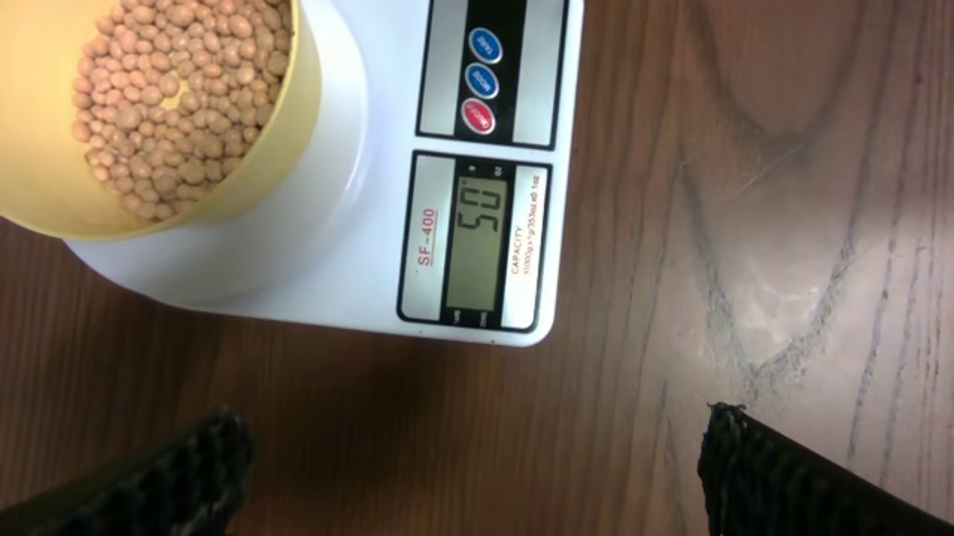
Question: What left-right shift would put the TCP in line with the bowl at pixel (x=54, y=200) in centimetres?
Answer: 14.0 cm left

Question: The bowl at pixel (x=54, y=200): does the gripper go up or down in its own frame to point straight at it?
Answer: Up

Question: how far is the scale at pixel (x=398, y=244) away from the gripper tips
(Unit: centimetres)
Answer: 11.3 cm

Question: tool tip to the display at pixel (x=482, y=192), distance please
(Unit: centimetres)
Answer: 12.0 cm

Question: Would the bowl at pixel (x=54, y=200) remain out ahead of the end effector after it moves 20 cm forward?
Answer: No

